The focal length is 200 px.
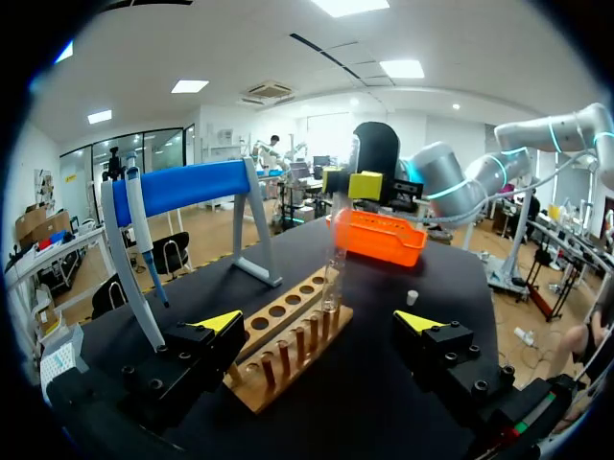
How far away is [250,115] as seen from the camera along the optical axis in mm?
4407

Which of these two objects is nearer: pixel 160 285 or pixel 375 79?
pixel 160 285

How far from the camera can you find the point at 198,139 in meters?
3.674

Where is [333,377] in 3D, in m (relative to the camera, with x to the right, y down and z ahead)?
(0.022, 0.189, 0.235)

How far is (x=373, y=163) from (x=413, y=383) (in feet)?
1.040

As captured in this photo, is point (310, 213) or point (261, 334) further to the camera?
point (310, 213)

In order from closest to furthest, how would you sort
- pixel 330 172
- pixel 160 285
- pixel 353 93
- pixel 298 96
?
pixel 330 172, pixel 160 285, pixel 353 93, pixel 298 96

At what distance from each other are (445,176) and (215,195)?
1.381 feet

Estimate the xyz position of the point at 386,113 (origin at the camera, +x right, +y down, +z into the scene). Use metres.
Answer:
(1.801, -3.321, 4.374)

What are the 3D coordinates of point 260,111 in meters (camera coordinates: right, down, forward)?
(-1.499, -3.399, 4.458)

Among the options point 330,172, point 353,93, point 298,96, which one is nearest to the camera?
point 330,172

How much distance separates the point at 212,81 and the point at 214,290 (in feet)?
12.529

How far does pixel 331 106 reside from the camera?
4453mm

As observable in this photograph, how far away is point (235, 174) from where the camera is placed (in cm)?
35.3

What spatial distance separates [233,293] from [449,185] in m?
0.486

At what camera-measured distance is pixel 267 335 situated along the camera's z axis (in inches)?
8.28

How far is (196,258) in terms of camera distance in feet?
6.901

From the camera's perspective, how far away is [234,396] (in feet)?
0.624

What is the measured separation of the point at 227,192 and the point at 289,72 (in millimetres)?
3483

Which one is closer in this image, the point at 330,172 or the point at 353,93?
the point at 330,172

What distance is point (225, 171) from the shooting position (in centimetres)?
33.5

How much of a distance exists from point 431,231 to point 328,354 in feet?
7.698

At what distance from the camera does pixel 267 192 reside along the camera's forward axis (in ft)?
16.659
